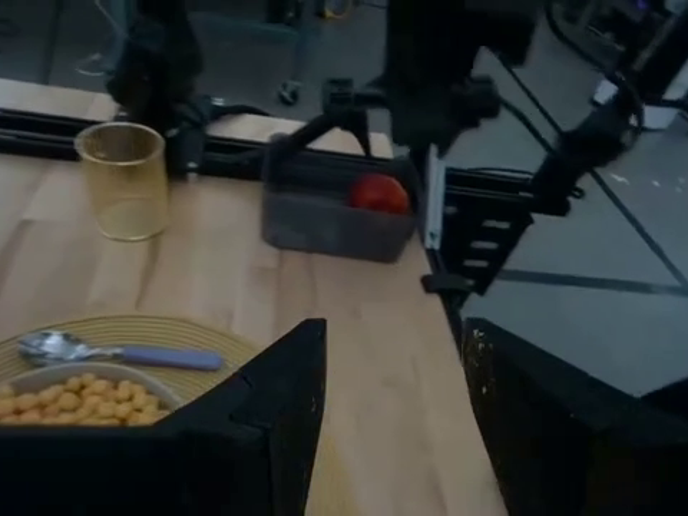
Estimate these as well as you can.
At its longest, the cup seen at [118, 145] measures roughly 13 centimeters.
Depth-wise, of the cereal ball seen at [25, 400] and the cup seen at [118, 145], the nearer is the cereal ball.
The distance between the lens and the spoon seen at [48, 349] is 39 centimeters.
